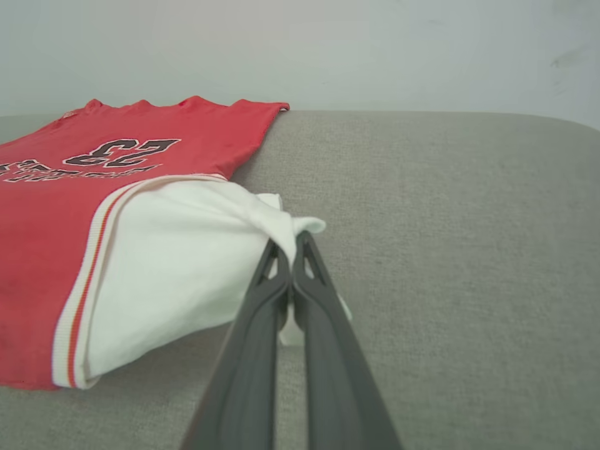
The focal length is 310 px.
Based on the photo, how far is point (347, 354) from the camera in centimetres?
6.3

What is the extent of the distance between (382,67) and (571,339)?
0.459 m

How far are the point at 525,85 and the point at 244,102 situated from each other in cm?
44.2

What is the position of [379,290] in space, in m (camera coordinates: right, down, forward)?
(0.051, 0.042, 0.198)

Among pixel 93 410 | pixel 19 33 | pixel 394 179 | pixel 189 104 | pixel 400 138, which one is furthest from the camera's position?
pixel 19 33

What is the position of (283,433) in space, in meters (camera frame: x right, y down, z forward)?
(-0.008, 0.103, 0.150)

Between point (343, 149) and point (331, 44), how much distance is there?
27.4cm

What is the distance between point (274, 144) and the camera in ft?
1.077

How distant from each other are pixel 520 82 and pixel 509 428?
0.525 metres

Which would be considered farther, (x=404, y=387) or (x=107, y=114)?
(x=107, y=114)

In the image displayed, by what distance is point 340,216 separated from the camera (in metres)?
0.243

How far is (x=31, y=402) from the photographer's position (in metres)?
0.163

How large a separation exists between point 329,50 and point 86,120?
388 mm

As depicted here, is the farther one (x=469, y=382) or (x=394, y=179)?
(x=394, y=179)

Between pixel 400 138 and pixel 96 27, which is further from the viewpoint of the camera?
pixel 96 27

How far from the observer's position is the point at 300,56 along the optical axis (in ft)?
1.668

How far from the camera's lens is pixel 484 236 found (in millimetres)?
227

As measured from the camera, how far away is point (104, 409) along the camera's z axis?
160 mm

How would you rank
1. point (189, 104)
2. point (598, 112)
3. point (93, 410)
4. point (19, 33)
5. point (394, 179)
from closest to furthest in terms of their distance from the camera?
point (93, 410) → point (394, 179) → point (189, 104) → point (598, 112) → point (19, 33)

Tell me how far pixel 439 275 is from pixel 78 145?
398mm

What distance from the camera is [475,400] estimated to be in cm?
15.7

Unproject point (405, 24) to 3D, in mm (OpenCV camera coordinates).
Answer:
(157, -300, 455)

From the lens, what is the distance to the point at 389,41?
0.474 meters
